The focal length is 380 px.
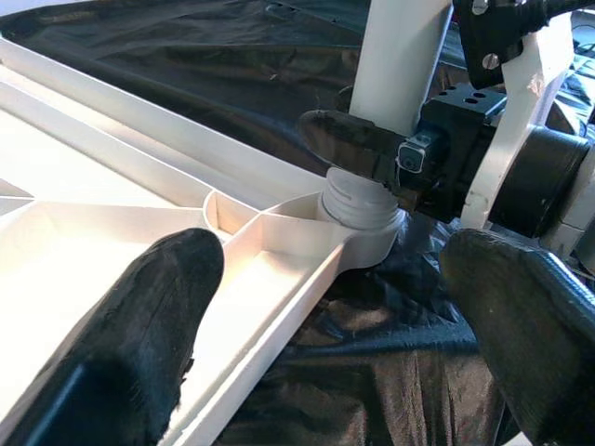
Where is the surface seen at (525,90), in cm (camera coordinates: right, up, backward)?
(7.5, 4.5, -12.6)

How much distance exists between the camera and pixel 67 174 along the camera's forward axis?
0.250 m

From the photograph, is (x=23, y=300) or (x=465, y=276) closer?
(x=465, y=276)

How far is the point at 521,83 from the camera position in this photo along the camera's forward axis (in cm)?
12.6

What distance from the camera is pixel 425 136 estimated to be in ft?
0.507

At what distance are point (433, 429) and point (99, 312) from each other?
0.469 ft

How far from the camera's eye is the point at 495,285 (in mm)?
79

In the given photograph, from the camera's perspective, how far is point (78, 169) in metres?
0.254

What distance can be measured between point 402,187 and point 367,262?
6.2 cm

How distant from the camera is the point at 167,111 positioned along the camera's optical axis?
0.268 metres

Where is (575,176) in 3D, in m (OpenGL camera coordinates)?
(0.096, 0.017, -0.131)

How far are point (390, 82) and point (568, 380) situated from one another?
0.436 feet

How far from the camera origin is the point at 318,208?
0.216 metres

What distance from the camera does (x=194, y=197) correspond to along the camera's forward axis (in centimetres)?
22.4

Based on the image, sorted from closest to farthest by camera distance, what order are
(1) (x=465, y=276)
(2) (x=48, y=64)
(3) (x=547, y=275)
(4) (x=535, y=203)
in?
(3) (x=547, y=275) → (1) (x=465, y=276) → (4) (x=535, y=203) → (2) (x=48, y=64)

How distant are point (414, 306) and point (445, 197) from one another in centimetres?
6.3

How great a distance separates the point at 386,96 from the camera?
0.165 metres

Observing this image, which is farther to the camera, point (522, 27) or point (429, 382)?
point (429, 382)

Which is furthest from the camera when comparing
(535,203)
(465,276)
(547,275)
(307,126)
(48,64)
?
(48,64)

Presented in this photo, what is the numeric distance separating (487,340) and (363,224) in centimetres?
12.0

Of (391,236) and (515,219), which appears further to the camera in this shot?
(391,236)

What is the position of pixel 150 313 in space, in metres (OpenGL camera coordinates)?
(-0.025, -0.015, -0.064)

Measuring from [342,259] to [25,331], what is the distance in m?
0.150
